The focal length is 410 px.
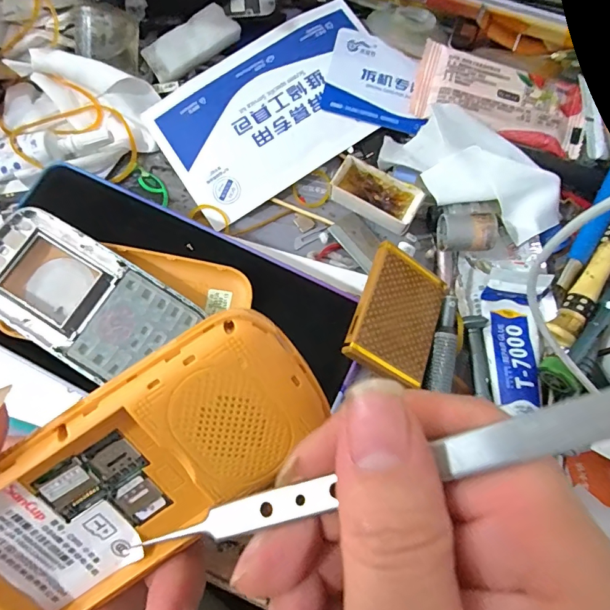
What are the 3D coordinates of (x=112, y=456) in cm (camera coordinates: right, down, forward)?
(-5.4, 4.2, 11.5)

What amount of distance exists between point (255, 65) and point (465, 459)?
23.5 cm

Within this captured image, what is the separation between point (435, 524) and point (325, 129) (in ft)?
0.69

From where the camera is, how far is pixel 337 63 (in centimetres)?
24.0

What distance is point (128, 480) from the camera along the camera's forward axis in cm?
11.8

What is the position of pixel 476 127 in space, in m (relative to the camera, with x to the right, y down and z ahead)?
(0.093, -0.096, 0.224)

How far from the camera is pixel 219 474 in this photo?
0.12 metres

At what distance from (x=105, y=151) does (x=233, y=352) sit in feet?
0.61

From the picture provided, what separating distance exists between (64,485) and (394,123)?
229 mm

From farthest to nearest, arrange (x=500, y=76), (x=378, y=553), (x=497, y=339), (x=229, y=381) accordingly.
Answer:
1. (x=500, y=76)
2. (x=497, y=339)
3. (x=229, y=381)
4. (x=378, y=553)

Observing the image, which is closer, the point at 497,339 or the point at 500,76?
the point at 497,339

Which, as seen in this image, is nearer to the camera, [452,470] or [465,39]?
[452,470]

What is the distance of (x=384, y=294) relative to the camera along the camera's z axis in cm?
19.2

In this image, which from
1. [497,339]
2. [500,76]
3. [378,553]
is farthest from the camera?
[500,76]

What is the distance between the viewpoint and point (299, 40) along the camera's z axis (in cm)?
24.0

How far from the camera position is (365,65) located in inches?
9.46

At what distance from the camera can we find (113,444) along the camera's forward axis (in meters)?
0.11

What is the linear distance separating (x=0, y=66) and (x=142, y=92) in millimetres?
98

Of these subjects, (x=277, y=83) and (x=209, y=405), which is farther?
(x=277, y=83)

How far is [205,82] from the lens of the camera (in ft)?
0.78

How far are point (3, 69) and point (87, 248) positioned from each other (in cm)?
15.3

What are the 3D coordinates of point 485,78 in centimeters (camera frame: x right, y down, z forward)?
(10.2, -12.8, 23.3)

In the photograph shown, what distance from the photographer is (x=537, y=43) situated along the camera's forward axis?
24.2 centimetres
